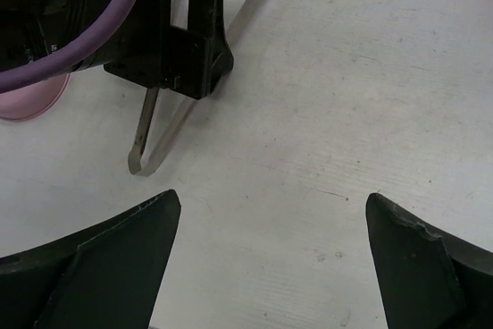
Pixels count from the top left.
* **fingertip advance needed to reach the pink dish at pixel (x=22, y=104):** 7.4 in
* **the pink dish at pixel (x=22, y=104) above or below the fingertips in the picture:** above
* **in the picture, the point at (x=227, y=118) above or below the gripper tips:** above
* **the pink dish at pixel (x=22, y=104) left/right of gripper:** left
